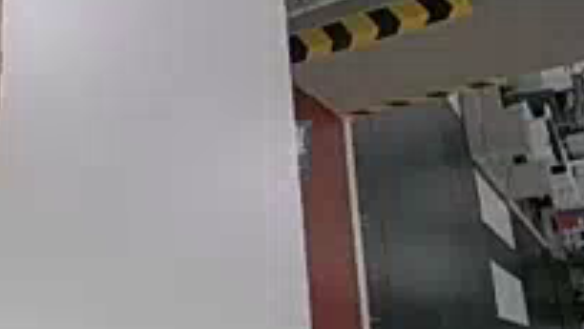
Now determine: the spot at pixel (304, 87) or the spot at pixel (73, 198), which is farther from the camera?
the spot at pixel (304, 87)
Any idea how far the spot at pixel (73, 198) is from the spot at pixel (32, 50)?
9.0 centimeters
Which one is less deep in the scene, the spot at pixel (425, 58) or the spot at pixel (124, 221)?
the spot at pixel (124, 221)
